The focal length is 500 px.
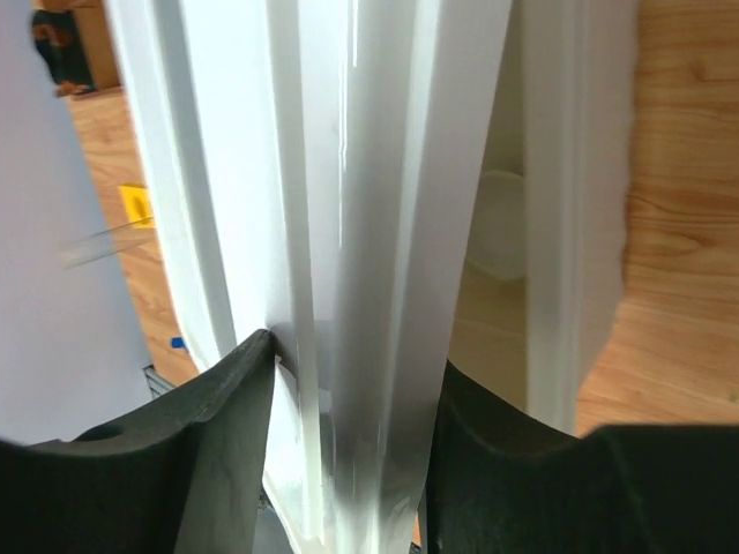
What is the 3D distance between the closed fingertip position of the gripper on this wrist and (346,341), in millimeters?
52

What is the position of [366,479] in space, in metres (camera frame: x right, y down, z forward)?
(-0.001, 0.045, 0.111)

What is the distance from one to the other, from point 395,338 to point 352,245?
2.0 cm

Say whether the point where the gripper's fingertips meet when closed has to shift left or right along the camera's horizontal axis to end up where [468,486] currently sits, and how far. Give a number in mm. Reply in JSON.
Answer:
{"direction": "right", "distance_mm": 21}

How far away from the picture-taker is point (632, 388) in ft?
0.970

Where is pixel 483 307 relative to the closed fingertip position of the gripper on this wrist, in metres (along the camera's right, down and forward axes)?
(0.076, 0.000, 0.149)

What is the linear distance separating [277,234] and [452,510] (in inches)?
2.92

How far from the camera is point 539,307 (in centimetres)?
15.0

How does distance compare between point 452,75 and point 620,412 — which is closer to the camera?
point 452,75

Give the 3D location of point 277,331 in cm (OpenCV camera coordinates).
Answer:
(-2.5, 1.5, 13.4)

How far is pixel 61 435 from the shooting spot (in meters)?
0.855

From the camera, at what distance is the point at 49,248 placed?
786mm

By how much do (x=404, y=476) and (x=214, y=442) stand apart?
0.145 feet

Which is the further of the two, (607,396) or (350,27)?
(607,396)

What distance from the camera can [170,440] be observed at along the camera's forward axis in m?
0.068

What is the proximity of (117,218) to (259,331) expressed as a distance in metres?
0.722

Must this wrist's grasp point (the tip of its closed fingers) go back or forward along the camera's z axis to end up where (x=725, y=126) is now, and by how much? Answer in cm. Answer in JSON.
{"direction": "forward", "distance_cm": 7.2}

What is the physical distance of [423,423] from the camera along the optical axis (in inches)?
4.01

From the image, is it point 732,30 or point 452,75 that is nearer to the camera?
point 452,75

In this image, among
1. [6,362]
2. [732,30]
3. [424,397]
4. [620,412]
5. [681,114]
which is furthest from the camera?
[6,362]

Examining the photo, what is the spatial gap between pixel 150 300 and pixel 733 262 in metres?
0.757

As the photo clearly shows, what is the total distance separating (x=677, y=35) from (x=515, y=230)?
4.57 inches

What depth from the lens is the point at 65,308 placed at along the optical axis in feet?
2.691

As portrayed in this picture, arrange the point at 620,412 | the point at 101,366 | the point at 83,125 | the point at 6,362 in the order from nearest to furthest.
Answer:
the point at 620,412 < the point at 83,125 < the point at 6,362 < the point at 101,366

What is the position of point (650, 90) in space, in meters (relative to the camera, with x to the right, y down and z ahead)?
(0.133, -0.088, 0.234)

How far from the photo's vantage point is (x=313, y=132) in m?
0.097

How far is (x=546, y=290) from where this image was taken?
0.481 ft
